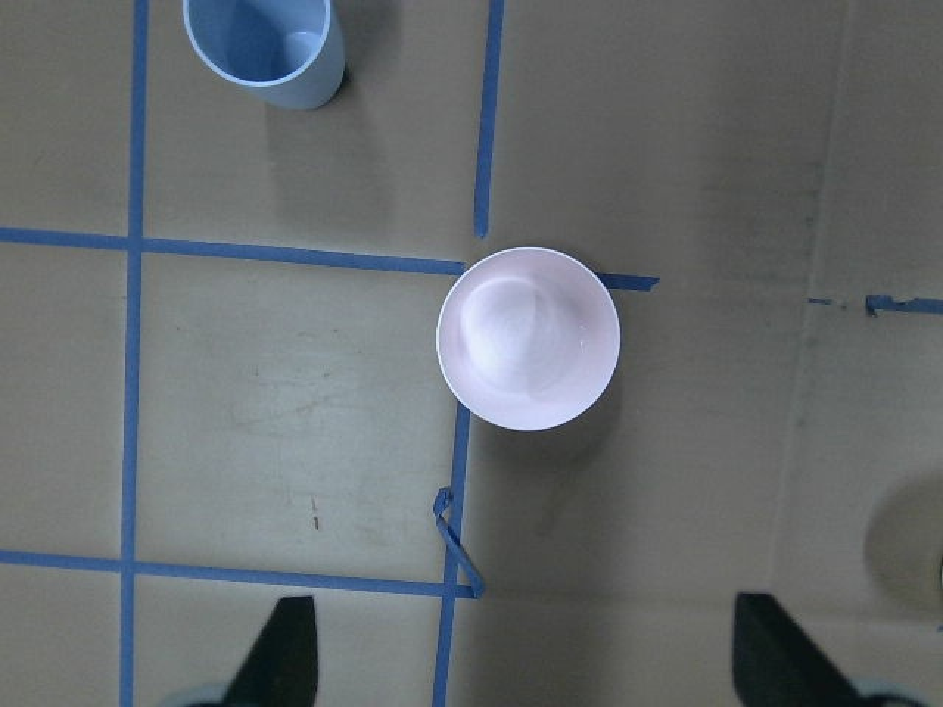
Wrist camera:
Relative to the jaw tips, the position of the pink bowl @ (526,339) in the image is higher.
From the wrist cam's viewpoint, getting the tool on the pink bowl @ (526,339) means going up.
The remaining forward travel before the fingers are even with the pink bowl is 32.8 centimetres.
